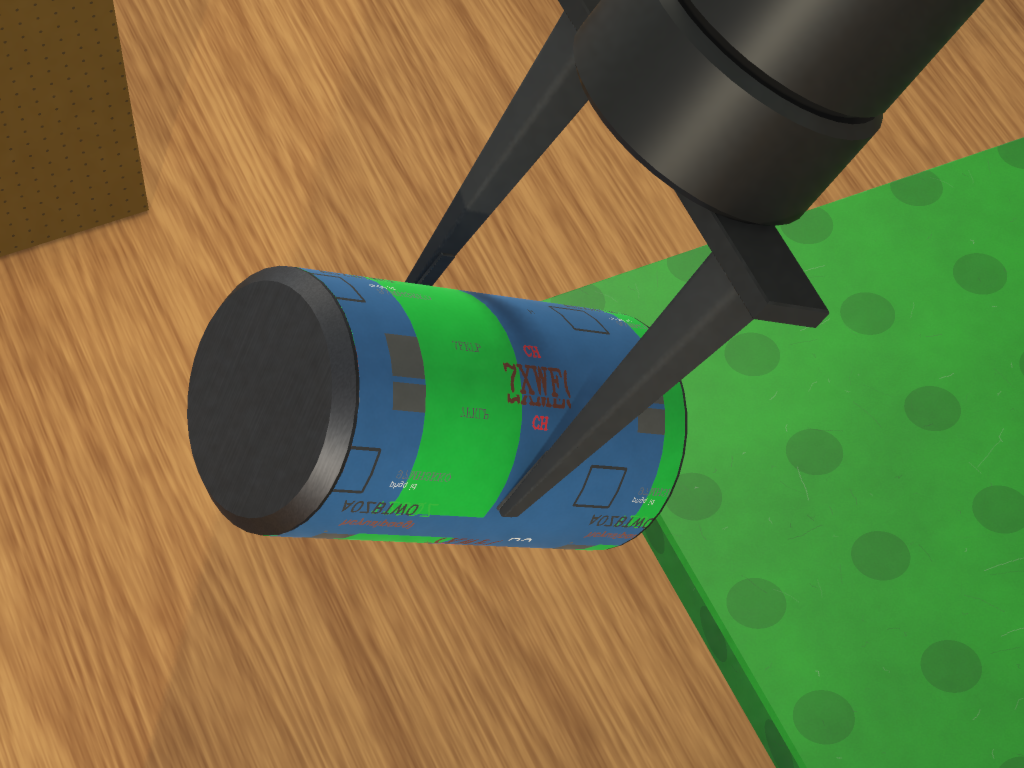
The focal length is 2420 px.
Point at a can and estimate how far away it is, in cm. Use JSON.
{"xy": [418, 414], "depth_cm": 58.1}
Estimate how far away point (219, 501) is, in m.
0.597
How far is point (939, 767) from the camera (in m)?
0.968
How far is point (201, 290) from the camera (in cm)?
200.7
